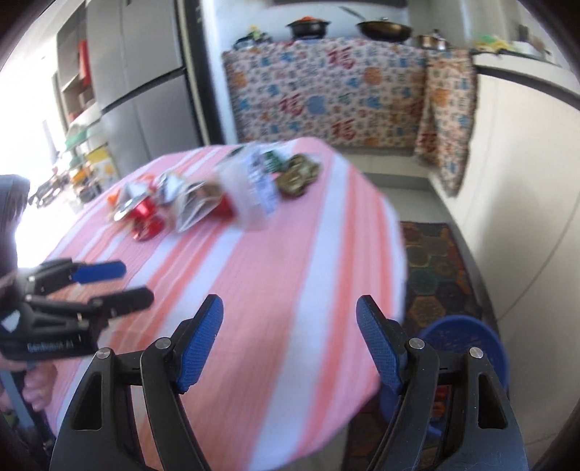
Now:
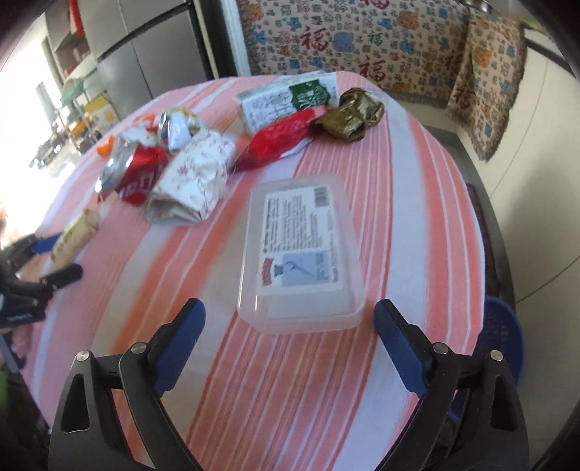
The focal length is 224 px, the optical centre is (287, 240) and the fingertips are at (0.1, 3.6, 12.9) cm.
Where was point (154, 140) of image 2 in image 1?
[154, 196]
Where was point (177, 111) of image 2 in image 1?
[172, 173]
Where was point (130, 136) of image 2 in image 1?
[134, 191]
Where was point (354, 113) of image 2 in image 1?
[299, 174]
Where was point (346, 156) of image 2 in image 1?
[292, 207]
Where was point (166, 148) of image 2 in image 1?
[164, 202]
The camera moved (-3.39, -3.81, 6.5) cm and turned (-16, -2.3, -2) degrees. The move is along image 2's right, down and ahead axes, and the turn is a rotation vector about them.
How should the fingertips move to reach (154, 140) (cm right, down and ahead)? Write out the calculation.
Same point in image 1: (154, 196)
Lens distortion: too large to triangulate
Estimated depth ~ 23.4 cm
Right of the camera ~ -17.4 cm
Down from the camera ~ -13.1 cm
Offset = (right, down, depth) - fingertips = (-17.4, -13.1, 23.4) - (0.1, 3.6, 12.9) = (-17.5, -16.7, 10.5) cm
Would the fingertips close on that exact spot? no
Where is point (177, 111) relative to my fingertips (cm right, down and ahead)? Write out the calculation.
Same point in image 1: (172, 173)
Lens distortion: too large to triangulate
Estimated depth ~ 19.0 cm
Right of the camera ~ -12.0 cm
Down from the camera ~ -14.0 cm
Offset = (right, down, depth) - fingertips = (-12.0, -14.0, 19.0) - (0.1, 3.6, 12.9) = (-12.1, -17.6, 6.1) cm
Would the fingertips close on that exact spot? no
